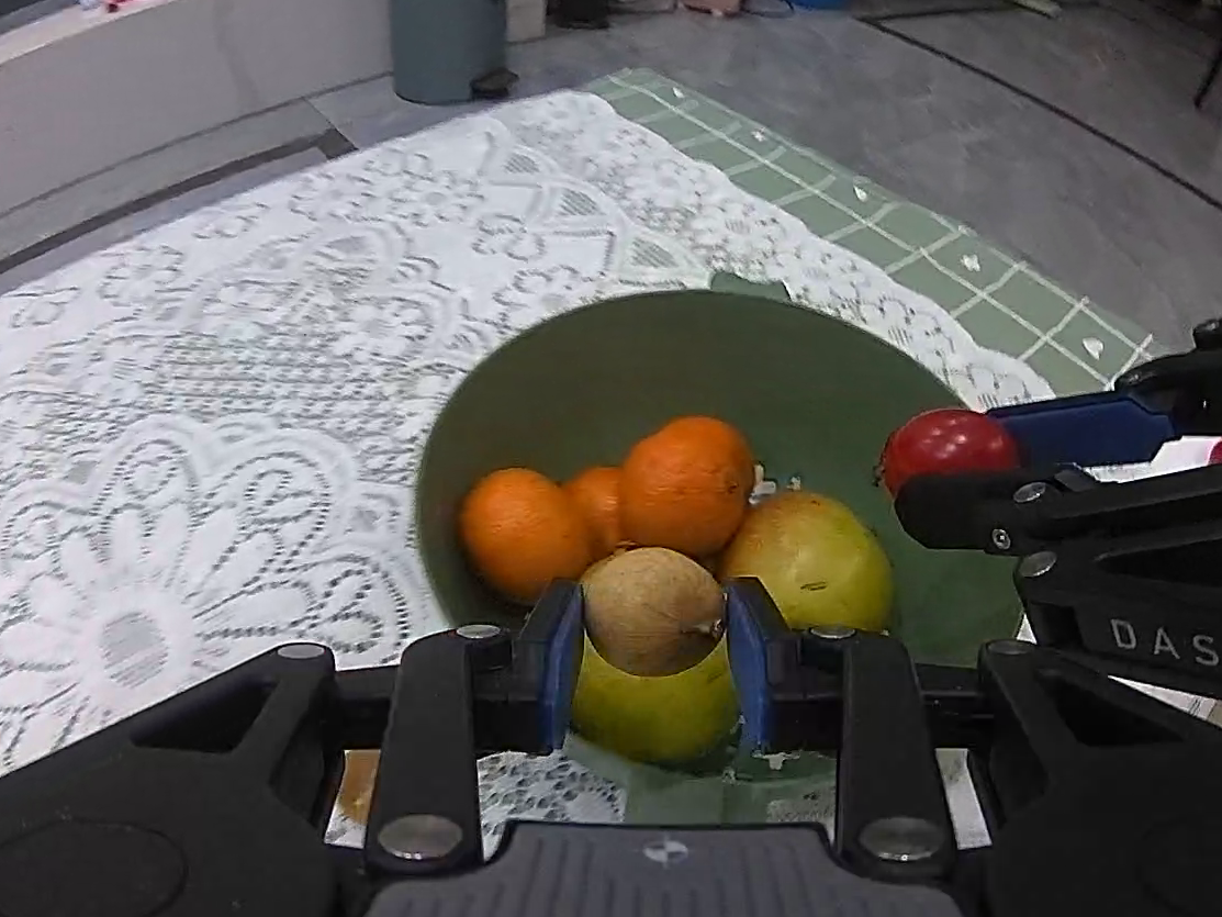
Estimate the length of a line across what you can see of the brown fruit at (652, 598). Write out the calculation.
Real span ≈ 2.4 cm
Edges: (648, 548), (659, 674)
Span in the image = √((659 - 648)² + (674 - 548)²) = 126 px
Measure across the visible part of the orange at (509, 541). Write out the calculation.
Real span ≈ 3.8 cm
Edges: (474, 567), (569, 499)
Span in the image = √((569 - 474)² + (567 - 499)²) = 117 px
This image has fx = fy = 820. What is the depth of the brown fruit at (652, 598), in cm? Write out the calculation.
Distance = focal length × real span / span in the image = 820 × 2.4 / 126 = 15.6 cm
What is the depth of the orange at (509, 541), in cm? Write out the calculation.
Distance = focal length × real span / span in the image = 820 × 3.8 / 117 = 26.6 cm
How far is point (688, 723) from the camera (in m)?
0.228
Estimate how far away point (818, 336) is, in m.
0.320
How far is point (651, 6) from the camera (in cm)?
204.4
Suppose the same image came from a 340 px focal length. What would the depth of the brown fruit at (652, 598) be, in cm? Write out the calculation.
Distance = focal length × real span / span in the image = 340 × 2.4 / 126 = 6.5 cm
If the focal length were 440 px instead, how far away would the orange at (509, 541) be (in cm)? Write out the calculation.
Distance = focal length × real span / span in the image = 440 × 3.8 / 117 = 14.3 cm
